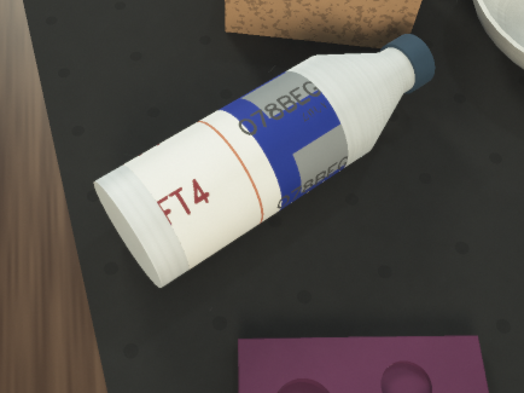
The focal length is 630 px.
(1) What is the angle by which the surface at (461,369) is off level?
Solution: 0 degrees
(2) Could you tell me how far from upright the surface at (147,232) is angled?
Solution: 57 degrees
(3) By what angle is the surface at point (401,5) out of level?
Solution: 90 degrees
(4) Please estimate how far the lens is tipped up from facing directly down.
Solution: 29 degrees
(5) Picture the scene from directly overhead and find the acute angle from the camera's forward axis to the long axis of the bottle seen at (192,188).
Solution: 49 degrees
